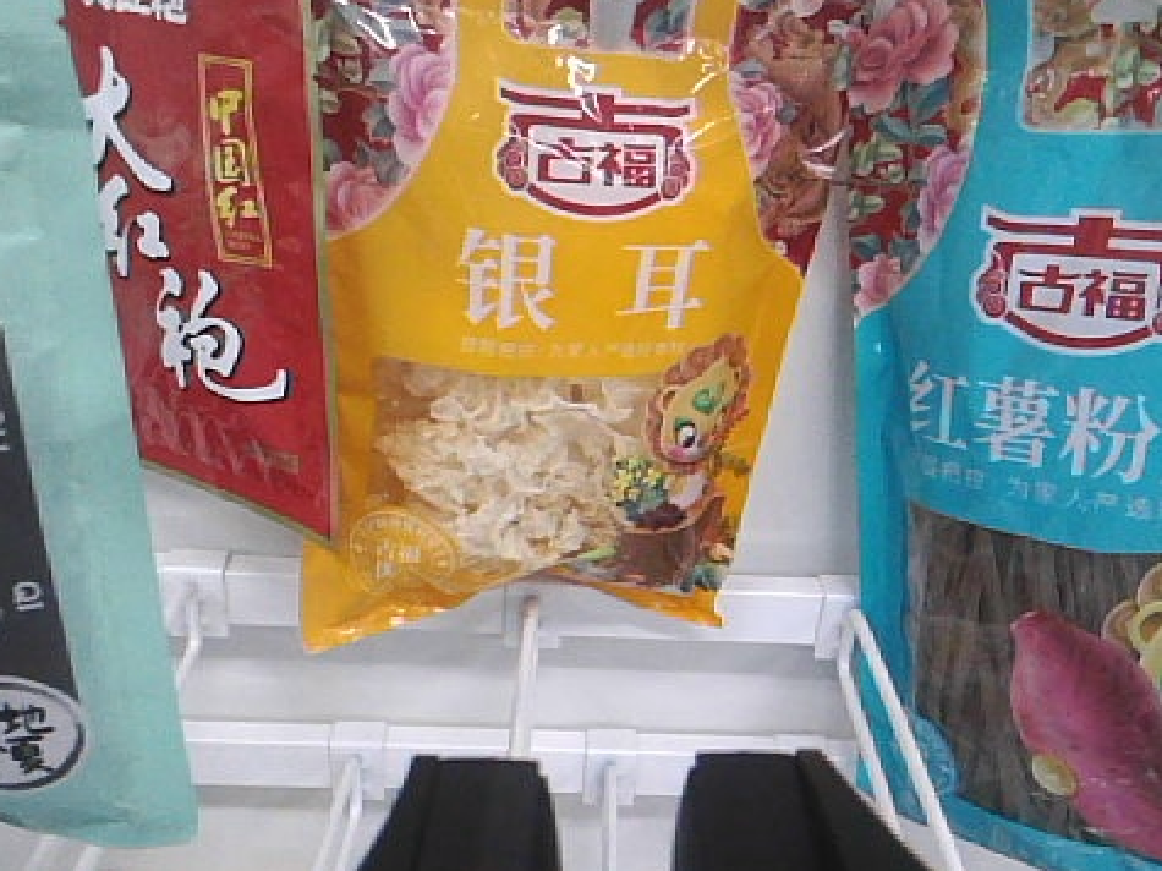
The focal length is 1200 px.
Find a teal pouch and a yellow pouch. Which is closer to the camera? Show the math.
Teal pouch: at (6, 688), depth ~ 23.7 cm
Yellow pouch: at (563, 309), depth ~ 41.2 cm
Comparison: 23.7 < 41.2
Closer: teal pouch
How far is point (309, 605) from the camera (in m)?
0.473
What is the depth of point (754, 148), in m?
0.413
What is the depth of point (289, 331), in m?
0.409
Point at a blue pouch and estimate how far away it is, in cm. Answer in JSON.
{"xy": [1114, 448], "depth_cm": 41.5}
